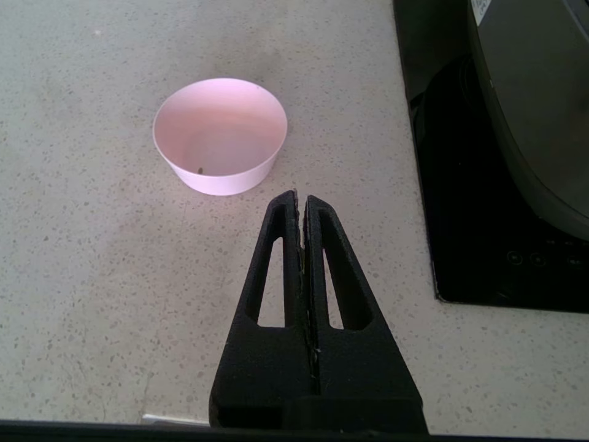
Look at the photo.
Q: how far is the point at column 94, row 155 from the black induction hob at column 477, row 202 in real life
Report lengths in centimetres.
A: 34.9 centimetres
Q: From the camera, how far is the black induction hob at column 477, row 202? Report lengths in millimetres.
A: 359 millimetres
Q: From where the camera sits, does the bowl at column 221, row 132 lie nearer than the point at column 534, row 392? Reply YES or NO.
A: NO
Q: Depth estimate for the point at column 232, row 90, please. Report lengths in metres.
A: 0.370 metres
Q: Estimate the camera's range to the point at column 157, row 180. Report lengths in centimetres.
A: 34.9 centimetres
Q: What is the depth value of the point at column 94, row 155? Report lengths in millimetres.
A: 360 millimetres
